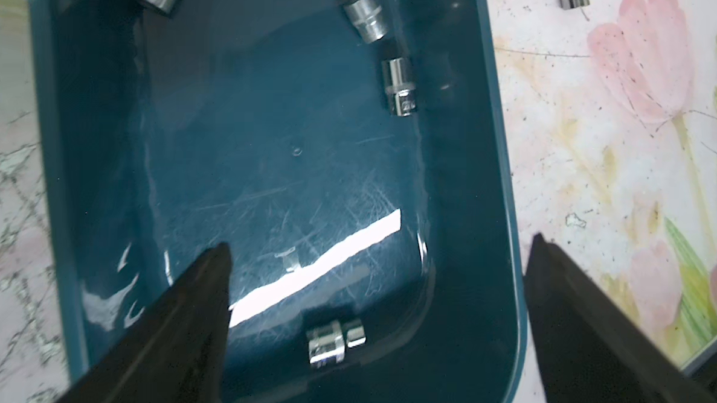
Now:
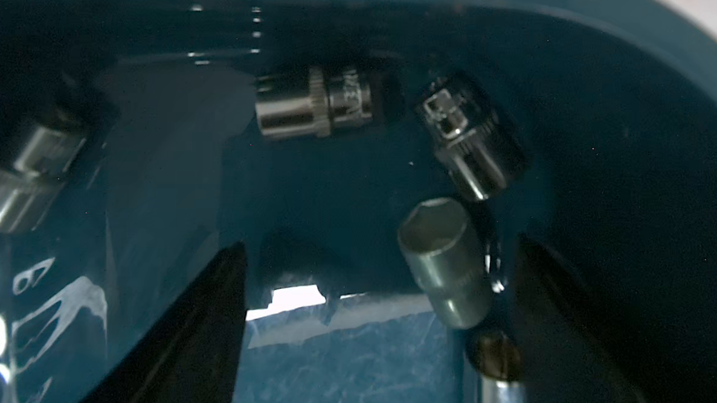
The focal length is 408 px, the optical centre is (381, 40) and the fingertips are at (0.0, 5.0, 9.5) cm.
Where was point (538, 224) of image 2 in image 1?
out of view
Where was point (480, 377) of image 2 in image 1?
[387, 62]
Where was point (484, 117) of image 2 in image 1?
out of view
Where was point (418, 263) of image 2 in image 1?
[352, 9]
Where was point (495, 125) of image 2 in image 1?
out of view
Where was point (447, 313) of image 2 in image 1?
[369, 32]
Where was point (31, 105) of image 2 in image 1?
out of view
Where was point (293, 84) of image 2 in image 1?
out of view
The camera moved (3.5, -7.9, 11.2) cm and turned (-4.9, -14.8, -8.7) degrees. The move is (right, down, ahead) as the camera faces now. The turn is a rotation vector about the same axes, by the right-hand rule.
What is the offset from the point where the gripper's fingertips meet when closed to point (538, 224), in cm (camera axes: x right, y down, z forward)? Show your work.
Same point in image 1: out of view, so can't triangulate
Estimated depth ~ 10.7 cm
Right of the camera ~ 4.1 cm
Down from the camera ~ 4.5 cm
From the fingertips = (right, down, depth) - fingertips = (4.1, 4.5, 10.7) - (0.0, 5.0, 9.5) = (4.1, -0.5, 1.2) cm
Would the fingertips close on that exact spot? maybe
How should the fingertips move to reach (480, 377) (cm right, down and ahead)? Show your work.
Same point in image 1: (387, 62)
Lens distortion: small
Corrected for the turn = (387, 62) rotated by (4.9, 14.8, 8.7) degrees = (494, 36)
Disparity in y = 36 - 377 = -341 px
Pixels from centre = 36 - 40 = -4 px
Depth = (focal length * move down - pixels from centre * move ahead) / disparity = (408 * (-7.9) - (-4) * 11.2) / (-341) = (-3223.2 - (-44.8)) / (-341) = -3178.4 / (-341) = 9.3 cm
Right of the camera ~ 2.3 cm
Down from the camera ~ 7.3 cm
From the fingertips = (right, down, depth) - fingertips = (2.3, 7.3, 9.3) - (0.0, 5.0, 9.5) = (2.3, 2.3, -0.2) cm
Would the fingertips close on that exact spot? no
